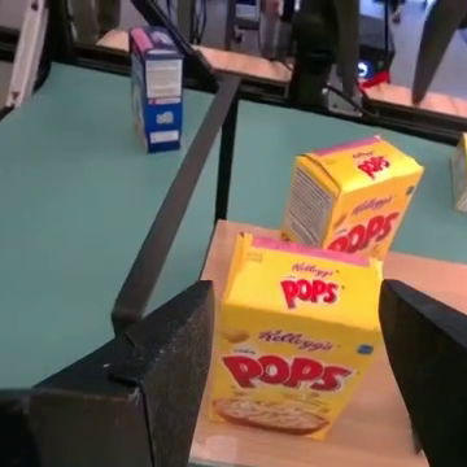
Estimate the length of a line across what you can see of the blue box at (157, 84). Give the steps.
Physical size: about 13.5 cm
Opposite edges: (154, 27), (161, 151)
Apparent size = sqrt((161 - 154)^2 + (151 - 27)^2) = 124 px
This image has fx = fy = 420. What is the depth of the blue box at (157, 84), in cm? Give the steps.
Depth = focal length * physical size / apparent size = 420 * 13.5 / 124 = 45.7 cm
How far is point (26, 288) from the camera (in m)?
0.349
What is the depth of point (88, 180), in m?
0.452
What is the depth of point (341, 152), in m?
0.260
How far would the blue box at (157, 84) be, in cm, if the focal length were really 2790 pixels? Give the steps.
Depth = focal length * physical size / apparent size = 2790 * 13.5 / 124 = 303.8 cm
